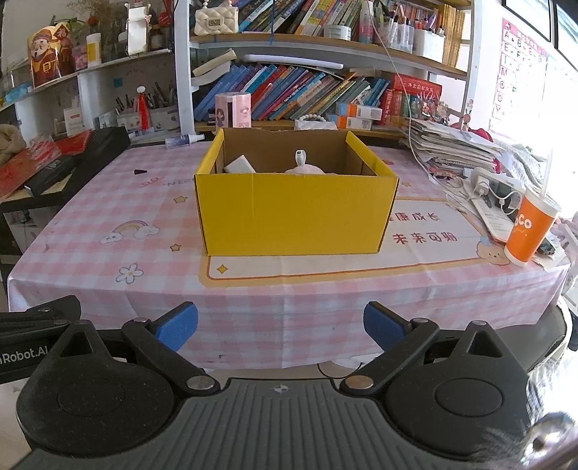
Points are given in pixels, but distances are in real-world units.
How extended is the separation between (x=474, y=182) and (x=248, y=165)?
22.21 inches

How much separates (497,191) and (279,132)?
1.759 feet

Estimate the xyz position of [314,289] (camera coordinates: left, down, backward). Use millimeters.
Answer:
(-41, 57, -313)

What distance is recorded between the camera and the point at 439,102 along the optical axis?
74.5cm

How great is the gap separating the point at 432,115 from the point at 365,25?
1.255 ft

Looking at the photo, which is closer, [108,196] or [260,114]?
[108,196]

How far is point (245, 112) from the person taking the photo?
0.55 meters

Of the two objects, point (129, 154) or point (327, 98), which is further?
point (327, 98)

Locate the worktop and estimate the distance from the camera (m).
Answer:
(108,203), 0.460 m

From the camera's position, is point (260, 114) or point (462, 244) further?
point (260, 114)

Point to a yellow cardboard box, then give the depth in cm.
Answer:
(294,213), 31.4 cm

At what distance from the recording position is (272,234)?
0.33 metres

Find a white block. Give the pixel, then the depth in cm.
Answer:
(239, 165), 45.8 cm

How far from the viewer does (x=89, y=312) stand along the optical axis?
0.31 metres

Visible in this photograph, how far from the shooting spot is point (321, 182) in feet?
0.95

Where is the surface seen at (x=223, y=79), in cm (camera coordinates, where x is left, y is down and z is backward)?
(17.3, -49.9, -71.8)

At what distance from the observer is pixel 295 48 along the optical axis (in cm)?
71.8

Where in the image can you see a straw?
(547, 173)

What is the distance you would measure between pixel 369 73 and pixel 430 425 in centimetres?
99.1

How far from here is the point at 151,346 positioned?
6.8 cm

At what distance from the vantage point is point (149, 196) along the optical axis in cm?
47.7
